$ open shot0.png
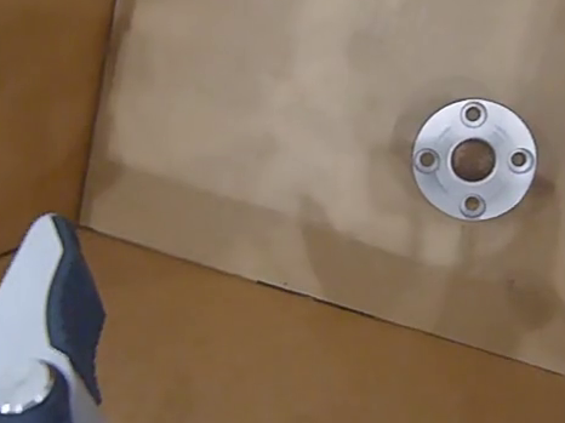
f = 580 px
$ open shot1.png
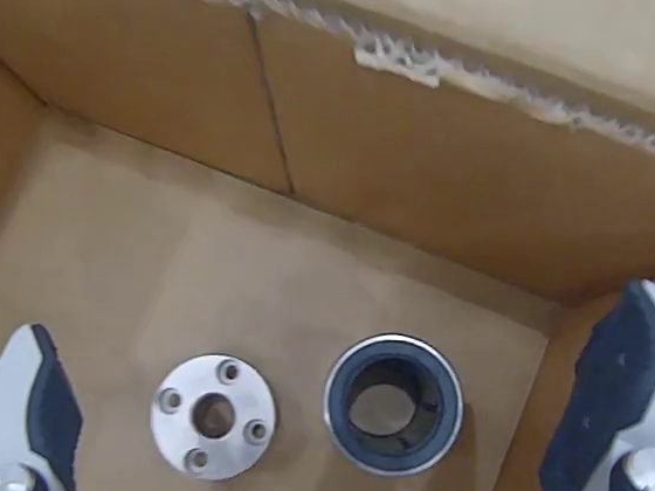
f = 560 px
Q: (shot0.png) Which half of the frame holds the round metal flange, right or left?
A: right
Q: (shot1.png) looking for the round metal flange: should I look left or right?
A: left
